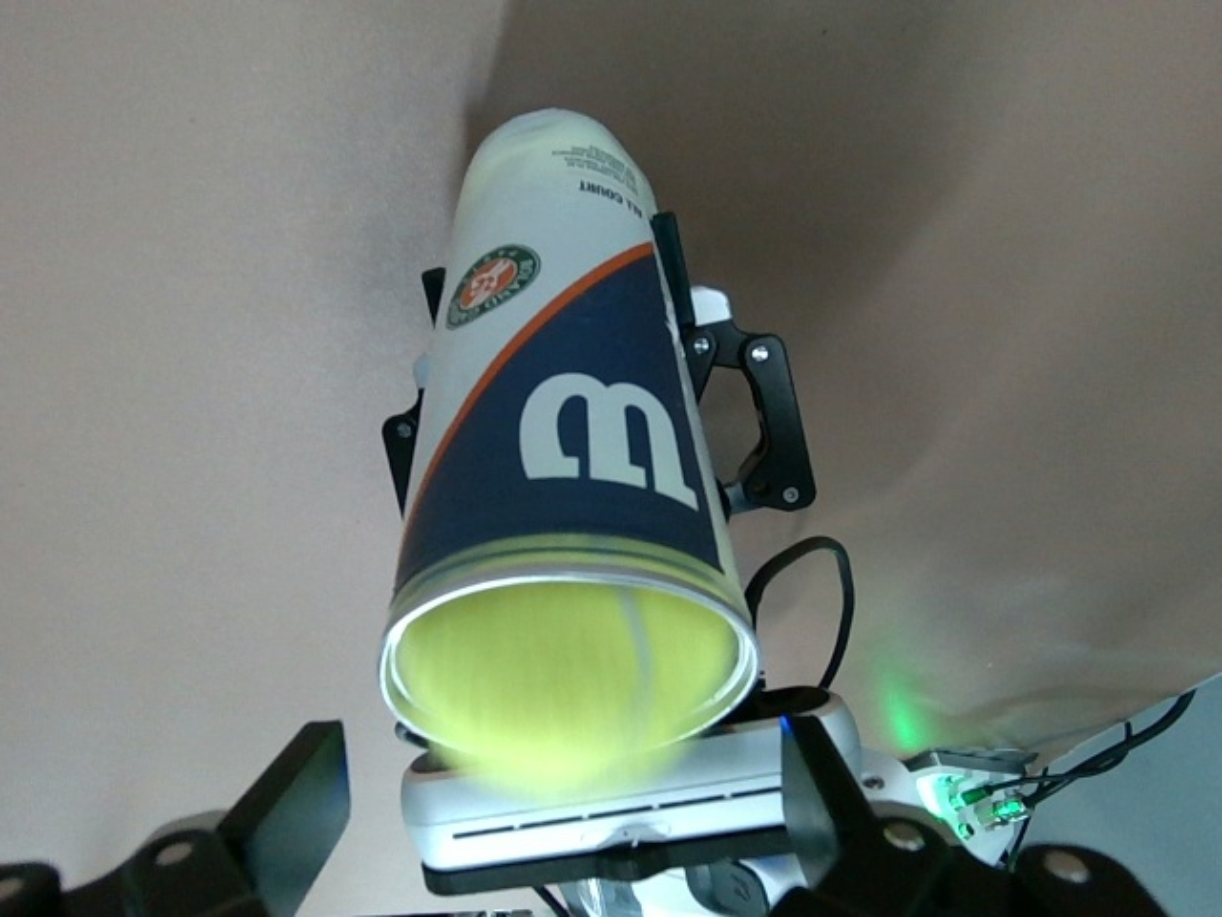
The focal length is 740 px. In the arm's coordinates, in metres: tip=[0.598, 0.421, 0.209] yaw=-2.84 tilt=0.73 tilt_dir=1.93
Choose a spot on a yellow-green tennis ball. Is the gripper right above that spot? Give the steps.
Yellow-green tennis ball: pixel (554, 688)
Where the gripper would land: (566, 730)
Error right in the image ~ -0.002 m
Error up in the image ~ 0.015 m
Image right, in the arm's axes = (cos(yaw), sin(yaw)) = (cos(-2.84), sin(-2.84)) = (-0.955, -0.297)
Image up, in the arm's axes = (-sin(yaw), cos(yaw)) = (0.297, -0.955)
Move = error right * image right + error up * image up = -0.002 * (-0.955, -0.297) + 0.015 * (0.297, -0.955) = (0.006, -0.014) m
Target = tip + move = (0.598, 0.421) + (0.006, -0.014) = (0.604, 0.407) m
Length of the move = sqrt(0.006**2 + (-0.014)**2) = 0.015 m
Lined up (within 0.02 m)? 0.015 < 0.02, so yes
